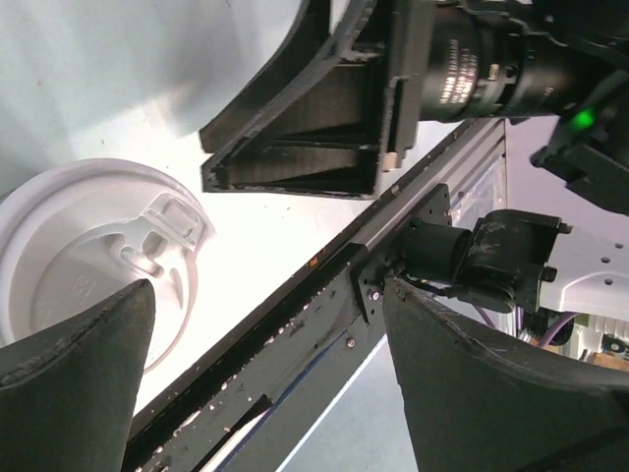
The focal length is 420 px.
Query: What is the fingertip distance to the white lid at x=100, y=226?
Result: ~2.4in
